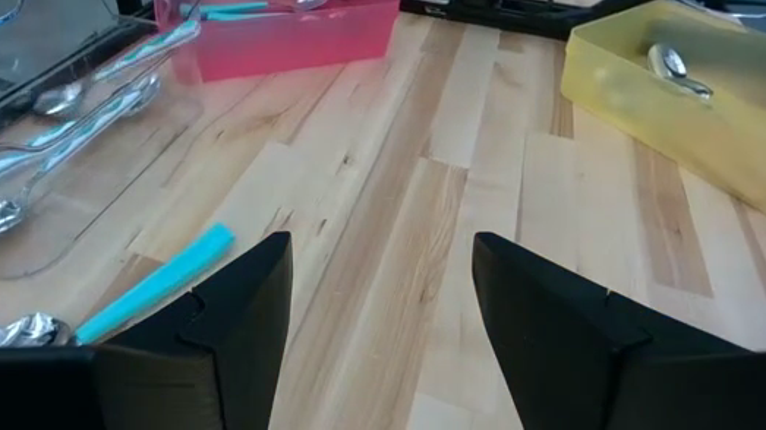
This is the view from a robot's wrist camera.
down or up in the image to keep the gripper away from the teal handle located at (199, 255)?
Up

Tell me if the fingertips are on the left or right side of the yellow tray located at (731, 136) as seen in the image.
Left

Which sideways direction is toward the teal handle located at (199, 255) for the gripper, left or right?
Left

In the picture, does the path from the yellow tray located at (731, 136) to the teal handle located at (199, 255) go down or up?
Down

